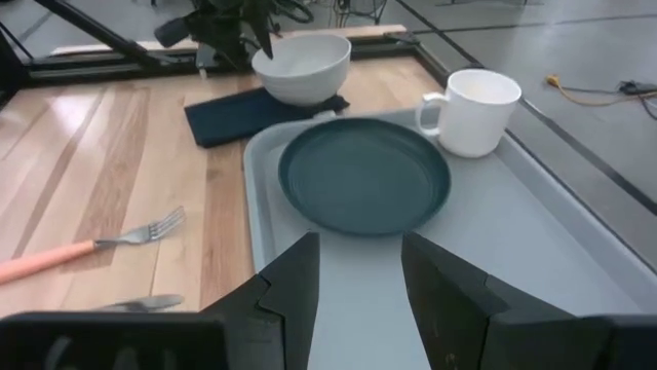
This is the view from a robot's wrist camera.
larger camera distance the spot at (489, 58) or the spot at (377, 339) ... The spot at (489, 58).
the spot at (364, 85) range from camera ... 23.5 inches.
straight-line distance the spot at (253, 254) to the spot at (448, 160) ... 11.0 inches.
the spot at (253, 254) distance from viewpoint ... 13.4 inches.
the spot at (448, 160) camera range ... 17.7 inches.
